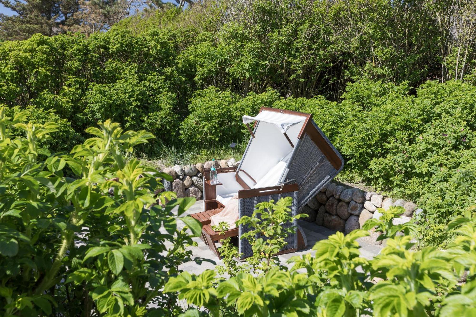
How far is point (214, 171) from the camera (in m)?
5.730
